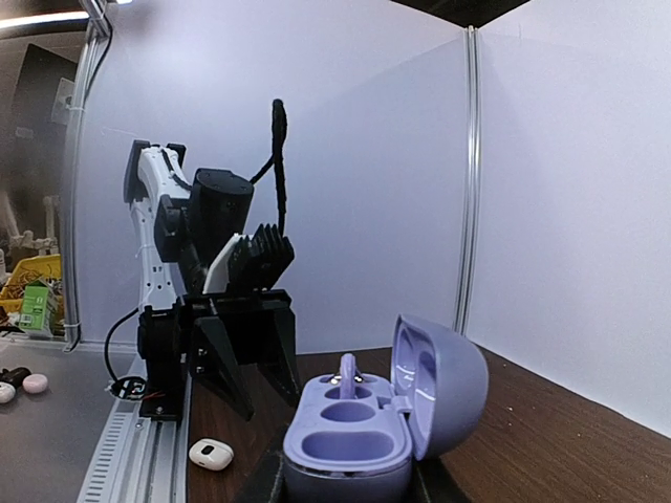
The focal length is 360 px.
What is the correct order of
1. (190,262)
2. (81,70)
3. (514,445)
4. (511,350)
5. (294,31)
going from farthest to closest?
(511,350)
(294,31)
(81,70)
(514,445)
(190,262)

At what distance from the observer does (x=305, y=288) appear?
825 millimetres

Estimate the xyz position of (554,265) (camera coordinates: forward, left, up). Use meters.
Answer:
(0.695, -0.476, -0.037)

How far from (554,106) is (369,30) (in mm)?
499

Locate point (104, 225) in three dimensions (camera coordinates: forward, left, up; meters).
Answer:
(0.653, 0.511, 0.051)

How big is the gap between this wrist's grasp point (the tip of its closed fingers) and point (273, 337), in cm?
19.9

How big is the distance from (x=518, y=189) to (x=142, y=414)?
92.0 centimetres

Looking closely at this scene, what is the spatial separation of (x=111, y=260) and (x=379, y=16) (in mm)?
897

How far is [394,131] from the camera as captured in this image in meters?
0.862

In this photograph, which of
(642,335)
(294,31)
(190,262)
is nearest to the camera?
(190,262)

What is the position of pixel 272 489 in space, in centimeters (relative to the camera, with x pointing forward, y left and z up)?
(6.0, 1.4, -4.9)

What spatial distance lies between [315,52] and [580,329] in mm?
868

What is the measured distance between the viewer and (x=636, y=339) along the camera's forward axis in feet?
1.588

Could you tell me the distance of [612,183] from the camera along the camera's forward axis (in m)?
0.549

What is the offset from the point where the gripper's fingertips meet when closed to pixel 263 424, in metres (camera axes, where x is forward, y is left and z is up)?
(0.392, 0.117, -0.211)

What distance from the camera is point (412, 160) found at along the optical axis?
888 mm

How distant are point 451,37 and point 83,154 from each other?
1022 mm

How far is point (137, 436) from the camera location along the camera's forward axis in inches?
15.43

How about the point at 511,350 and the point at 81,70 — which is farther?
the point at 511,350

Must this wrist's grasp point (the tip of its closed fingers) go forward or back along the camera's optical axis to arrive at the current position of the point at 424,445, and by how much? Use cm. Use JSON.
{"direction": "back", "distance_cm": 3.1}

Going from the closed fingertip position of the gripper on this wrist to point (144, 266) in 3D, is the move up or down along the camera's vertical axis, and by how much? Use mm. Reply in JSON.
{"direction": "up", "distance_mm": 27}

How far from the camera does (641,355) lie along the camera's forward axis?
1.542ft

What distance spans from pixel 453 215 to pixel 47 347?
1081mm

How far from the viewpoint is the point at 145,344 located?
0.485m

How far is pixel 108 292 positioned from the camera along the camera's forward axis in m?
0.669

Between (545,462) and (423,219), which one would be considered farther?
(423,219)
